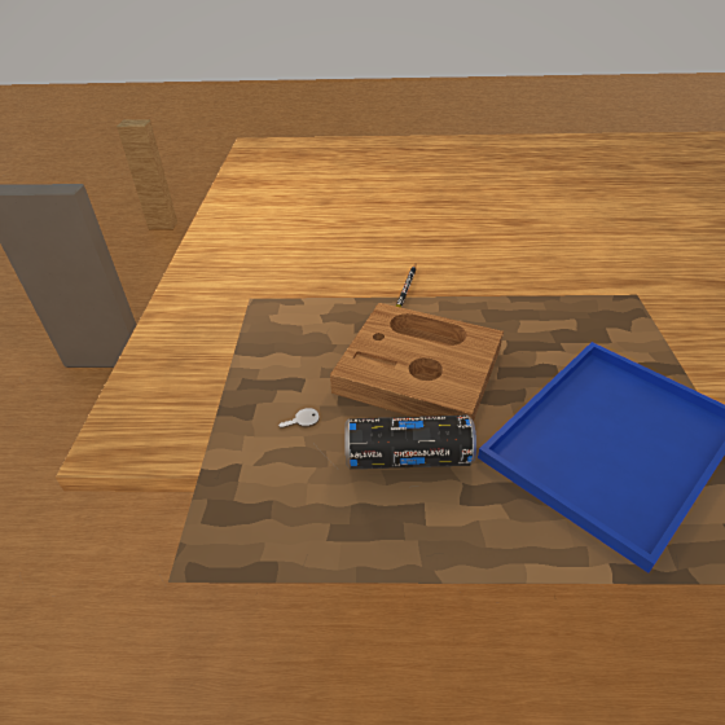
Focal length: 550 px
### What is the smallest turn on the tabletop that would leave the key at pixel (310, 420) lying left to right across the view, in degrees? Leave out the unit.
21

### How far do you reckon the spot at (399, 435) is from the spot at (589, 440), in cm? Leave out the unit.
22.0

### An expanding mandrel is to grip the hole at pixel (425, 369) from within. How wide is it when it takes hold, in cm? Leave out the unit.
4.1

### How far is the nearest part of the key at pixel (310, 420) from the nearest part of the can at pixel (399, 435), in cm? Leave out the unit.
5.0

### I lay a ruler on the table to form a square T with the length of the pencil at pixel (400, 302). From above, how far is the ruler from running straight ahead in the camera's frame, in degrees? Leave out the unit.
74

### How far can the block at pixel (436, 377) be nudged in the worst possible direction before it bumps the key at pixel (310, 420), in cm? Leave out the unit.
3.6

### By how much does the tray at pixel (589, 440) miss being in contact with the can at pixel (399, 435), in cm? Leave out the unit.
0.8

